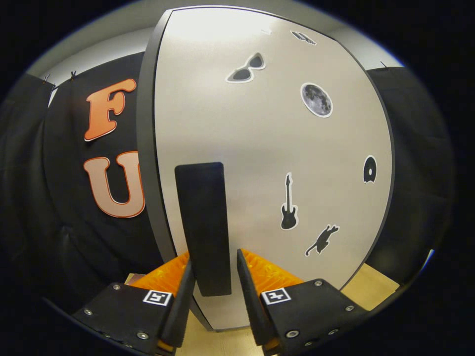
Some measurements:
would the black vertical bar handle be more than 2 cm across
yes
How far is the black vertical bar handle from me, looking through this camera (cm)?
Depth: 9.9 cm.
